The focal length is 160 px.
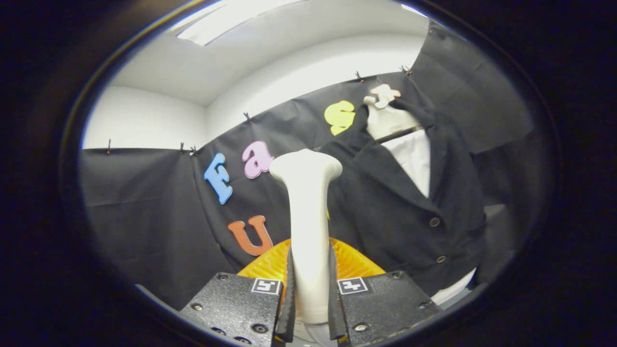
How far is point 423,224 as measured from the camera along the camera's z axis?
0.248 meters

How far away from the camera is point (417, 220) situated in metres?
0.254

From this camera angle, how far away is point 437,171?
0.255 m

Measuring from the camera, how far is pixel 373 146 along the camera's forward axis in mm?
304

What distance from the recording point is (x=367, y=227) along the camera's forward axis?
286mm

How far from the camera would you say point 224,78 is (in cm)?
111.7

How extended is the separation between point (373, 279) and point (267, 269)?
0.220 ft

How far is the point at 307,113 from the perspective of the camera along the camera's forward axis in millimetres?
801

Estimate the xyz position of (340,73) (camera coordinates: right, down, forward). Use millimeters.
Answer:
(193, -821, 838)

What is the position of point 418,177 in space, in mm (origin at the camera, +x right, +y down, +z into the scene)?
(228, 4, 280)

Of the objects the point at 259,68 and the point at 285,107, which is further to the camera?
the point at 259,68

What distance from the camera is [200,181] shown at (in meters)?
0.851

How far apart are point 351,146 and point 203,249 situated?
1.052 m

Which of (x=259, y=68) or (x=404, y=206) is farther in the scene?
(x=259, y=68)

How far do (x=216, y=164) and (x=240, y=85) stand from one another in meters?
0.969

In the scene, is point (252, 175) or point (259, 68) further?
point (259, 68)

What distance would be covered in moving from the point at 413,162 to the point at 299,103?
0.749m
